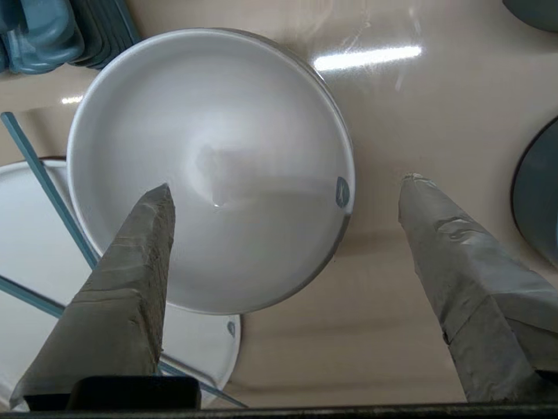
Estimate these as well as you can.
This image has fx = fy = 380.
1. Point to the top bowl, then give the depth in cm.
(213, 145), 18cm
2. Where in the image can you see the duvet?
I can't find the duvet in this picture.
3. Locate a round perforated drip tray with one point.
I can't find the round perforated drip tray in this picture.
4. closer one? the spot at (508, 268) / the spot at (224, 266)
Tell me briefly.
Closer: the spot at (508, 268)
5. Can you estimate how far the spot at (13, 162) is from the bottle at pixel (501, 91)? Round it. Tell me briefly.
I can't see the bottle here.
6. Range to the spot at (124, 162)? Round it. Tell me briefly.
That's 16cm.
